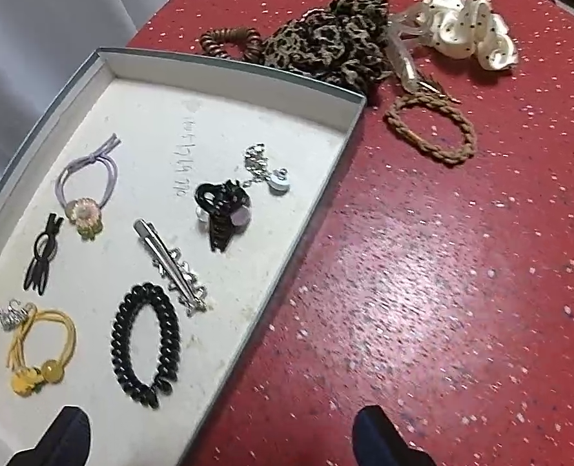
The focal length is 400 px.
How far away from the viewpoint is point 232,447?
180mm

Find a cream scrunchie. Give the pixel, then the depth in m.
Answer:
(466, 29), 0.231 m

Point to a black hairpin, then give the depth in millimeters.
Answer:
[41, 261], 227 millimeters

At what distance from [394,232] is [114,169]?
0.184m

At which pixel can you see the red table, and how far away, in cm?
[456,288], 20.3 cm

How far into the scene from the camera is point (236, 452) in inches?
7.04

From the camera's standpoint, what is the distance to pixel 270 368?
19.5 centimetres

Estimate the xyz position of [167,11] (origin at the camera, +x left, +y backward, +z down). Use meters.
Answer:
(0.103, -0.332, -0.222)

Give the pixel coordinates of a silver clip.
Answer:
(170, 266)

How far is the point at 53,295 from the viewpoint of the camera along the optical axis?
219 mm

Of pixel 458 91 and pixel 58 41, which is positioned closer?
pixel 458 91

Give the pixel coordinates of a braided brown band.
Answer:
(431, 125)

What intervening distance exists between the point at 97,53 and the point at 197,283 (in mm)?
205

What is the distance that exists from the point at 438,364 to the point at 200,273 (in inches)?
5.43

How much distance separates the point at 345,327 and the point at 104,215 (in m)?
0.164

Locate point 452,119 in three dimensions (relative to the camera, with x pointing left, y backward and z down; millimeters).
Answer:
(-113, -247, -81)

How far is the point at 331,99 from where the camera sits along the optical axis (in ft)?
0.743

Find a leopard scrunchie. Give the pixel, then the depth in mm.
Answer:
[330, 36], 240 mm

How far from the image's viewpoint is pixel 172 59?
25.2 centimetres

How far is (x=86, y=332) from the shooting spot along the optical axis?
20.7cm

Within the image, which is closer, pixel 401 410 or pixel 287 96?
pixel 401 410

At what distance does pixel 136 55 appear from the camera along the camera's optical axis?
26.0 cm

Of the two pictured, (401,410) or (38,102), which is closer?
(401,410)
